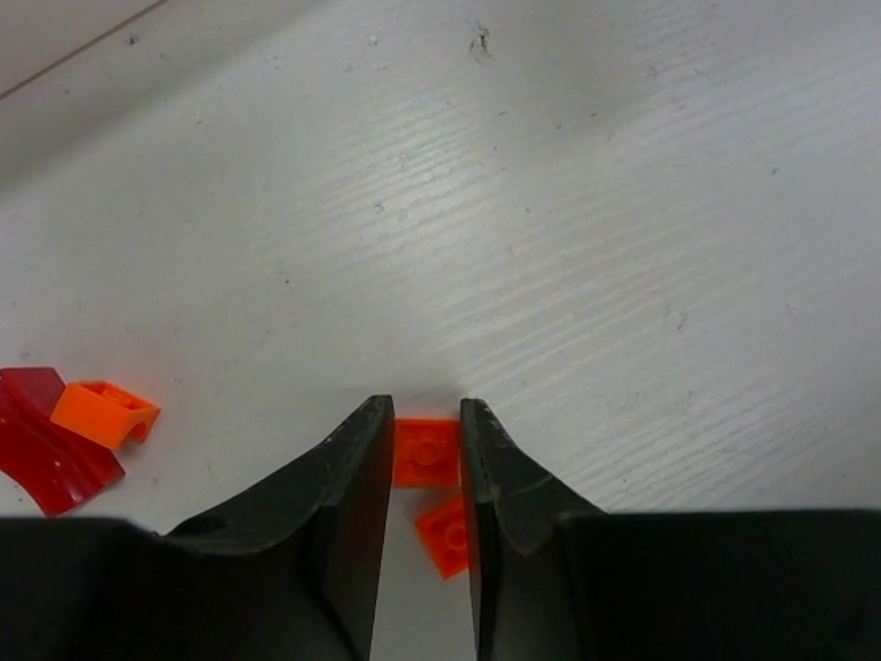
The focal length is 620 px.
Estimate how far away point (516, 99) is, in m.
0.16
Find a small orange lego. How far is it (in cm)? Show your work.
Pixel: (426, 440)
Edges: (427, 420), (427, 487)
Span in pixels = 487 - 420 = 67 px
Actual span: about 1.6 cm
Depth = focal length * actual span / span in pixels = 620 * 1.6 / 67 = 14.8 cm
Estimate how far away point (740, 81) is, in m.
0.16
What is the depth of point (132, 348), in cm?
14.9
